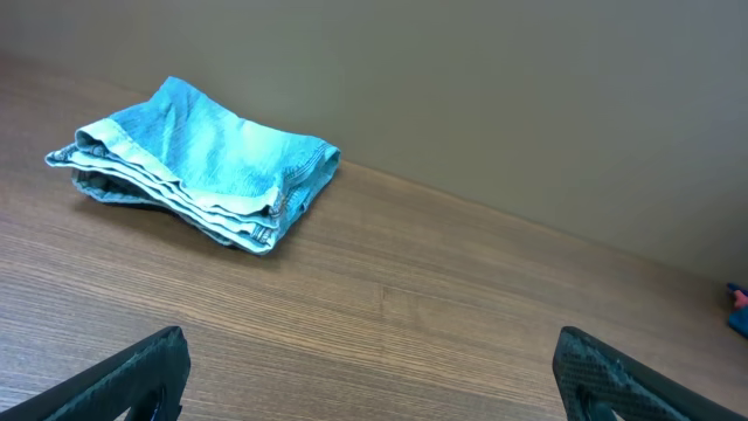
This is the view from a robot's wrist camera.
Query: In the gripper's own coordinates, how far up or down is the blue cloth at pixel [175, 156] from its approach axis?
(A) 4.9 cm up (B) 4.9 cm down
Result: B
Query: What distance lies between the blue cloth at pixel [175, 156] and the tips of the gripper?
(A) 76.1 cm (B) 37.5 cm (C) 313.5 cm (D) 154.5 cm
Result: B
